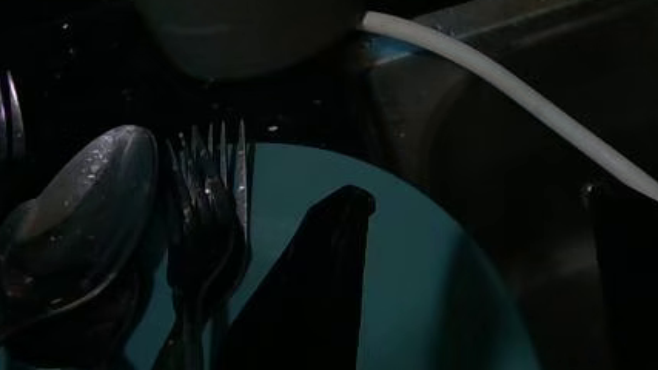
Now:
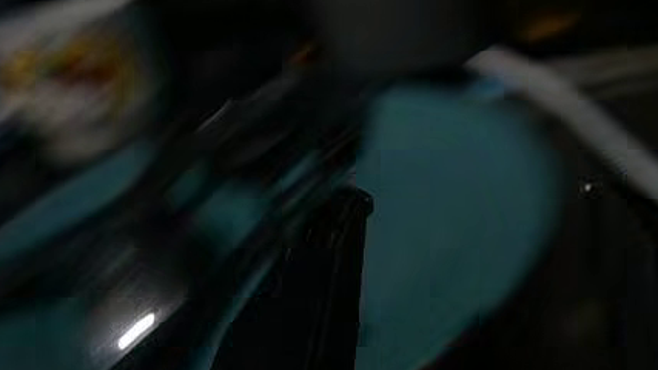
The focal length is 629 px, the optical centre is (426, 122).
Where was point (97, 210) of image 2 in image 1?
out of view
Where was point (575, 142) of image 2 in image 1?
[491, 113]
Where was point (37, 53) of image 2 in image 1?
out of view
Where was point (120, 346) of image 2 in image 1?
out of view
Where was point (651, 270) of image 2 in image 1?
on the gripper
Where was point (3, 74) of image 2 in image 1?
out of view
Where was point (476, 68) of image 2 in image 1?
[359, 39]
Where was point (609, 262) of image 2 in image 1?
on the gripper
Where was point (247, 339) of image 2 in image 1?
on the gripper
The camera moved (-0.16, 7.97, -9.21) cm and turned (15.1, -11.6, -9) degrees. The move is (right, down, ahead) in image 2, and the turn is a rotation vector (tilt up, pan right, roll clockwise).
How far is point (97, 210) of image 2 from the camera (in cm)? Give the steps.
Match in image 1: out of view, so can't triangulate
Depth by eye ≈ 25.6 cm
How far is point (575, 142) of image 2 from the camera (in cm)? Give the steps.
Match in image 1: (491, 113)
Lens distortion: small
With the camera's turn undone = (491, 113) rotated by (-15.1, 11.6, 9) degrees = (616, 307)
Parallax in y = 307 - 142 = 165 px
Pixels from centre = 307 - 122 = 185 px
Depth = (focal length × move down - pixels from centre × move ahead) / parallax = (629 × 7.97 - 185 × (-9.21)) / 165 = (5013.13 - (-1703.85)) / 165 = 6716.98 / 165 = 40.7 cm
